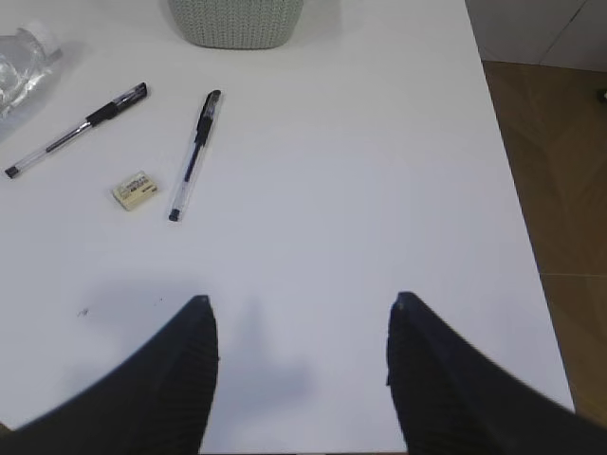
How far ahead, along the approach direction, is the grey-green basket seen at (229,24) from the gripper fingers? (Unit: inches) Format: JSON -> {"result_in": 16}
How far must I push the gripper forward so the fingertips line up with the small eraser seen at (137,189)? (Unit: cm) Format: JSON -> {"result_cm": 28}
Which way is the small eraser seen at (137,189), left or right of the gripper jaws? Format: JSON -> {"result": "left"}
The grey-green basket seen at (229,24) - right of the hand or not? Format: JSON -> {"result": false}
